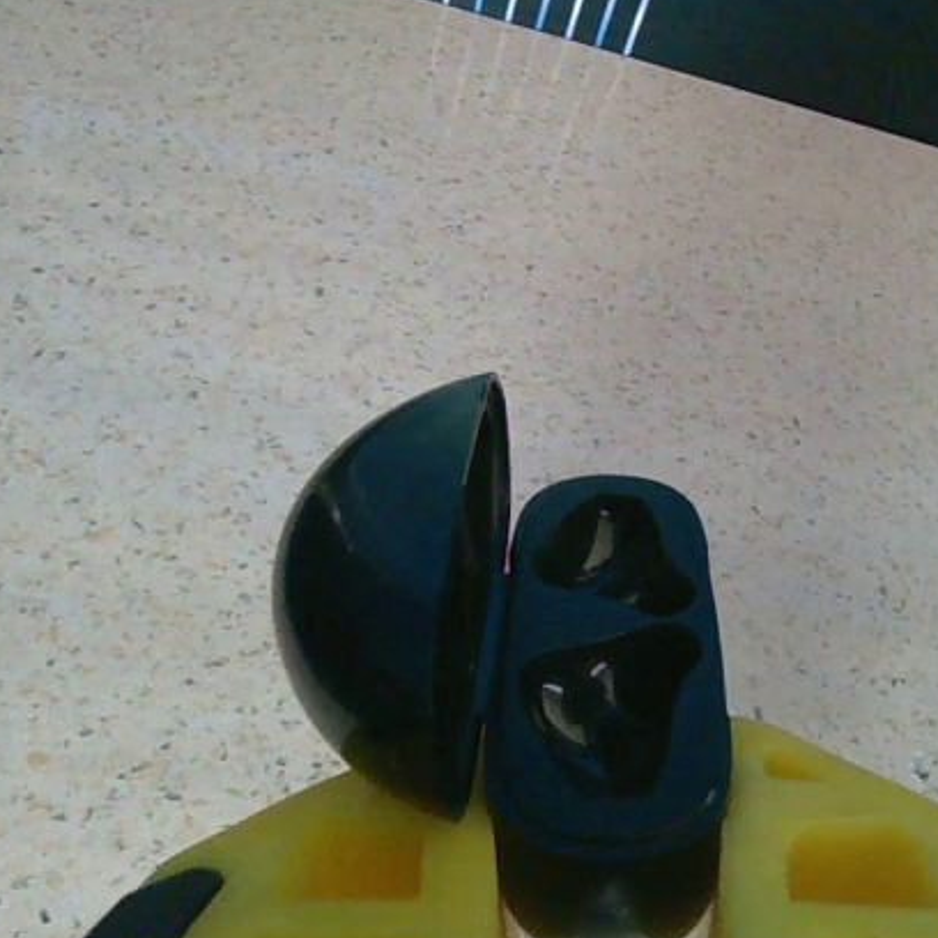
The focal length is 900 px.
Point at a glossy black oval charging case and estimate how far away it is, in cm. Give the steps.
Position in the image: (580, 654)
Endpoints: (334, 456), (719, 822)
Apparent size = √((719 - 334)² + (822 - 456)²) = 531 px
Physical size ≈ 4.3 cm
Depth = focal length · physical size / apparent size = 900 · 4.3 / 531 = 7.3 cm
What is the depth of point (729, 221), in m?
0.476
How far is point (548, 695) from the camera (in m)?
0.079
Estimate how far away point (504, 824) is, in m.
0.068
